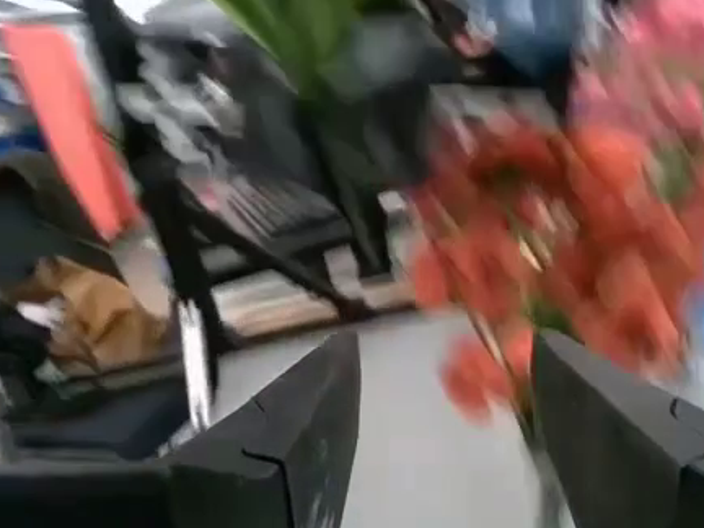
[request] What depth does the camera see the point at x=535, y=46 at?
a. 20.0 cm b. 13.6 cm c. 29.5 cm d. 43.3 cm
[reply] a
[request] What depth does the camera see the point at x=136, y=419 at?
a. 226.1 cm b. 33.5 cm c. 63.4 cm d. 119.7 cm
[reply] d
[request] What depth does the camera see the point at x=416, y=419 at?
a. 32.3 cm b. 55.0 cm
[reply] b
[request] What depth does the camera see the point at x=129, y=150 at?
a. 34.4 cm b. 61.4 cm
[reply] b
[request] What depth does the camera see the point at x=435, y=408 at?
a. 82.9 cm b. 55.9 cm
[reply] b
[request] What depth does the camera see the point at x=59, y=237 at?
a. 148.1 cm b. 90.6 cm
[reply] a
